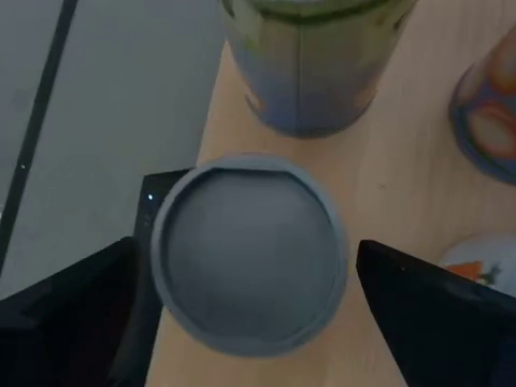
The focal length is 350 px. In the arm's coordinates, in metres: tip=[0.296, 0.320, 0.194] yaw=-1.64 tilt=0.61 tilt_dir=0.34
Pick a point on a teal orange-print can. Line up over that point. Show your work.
Teal orange-print can: at (509, 102)
Spot straight below the gripper: (258, 257)
Offset right in the image ≈ 0.086 m
Offset up in the image ≈ 0.053 m
Image right, in the arm's axes = (cos(yaw), sin(yaw)) = (cos(-1.64), sin(-1.64)) = (-0.069, -0.998)
Image up, in the arm's axes = (-sin(yaw), cos(yaw)) = (0.998, -0.069)
Move = offset right × image right + offset up × image up = 0.086 × (-0.069, -0.998) + 0.053 × (0.998, -0.069) = (0.047, -0.089) m
Goal = tip + move = (0.296, 0.320) + (0.047, -0.089) = (0.343, 0.231) m
Distance to move = √(0.047² + (-0.089)²) = 0.101 m
Lined up before moving (within 0.02 m)? 0.101 ≥ 0.02, so no
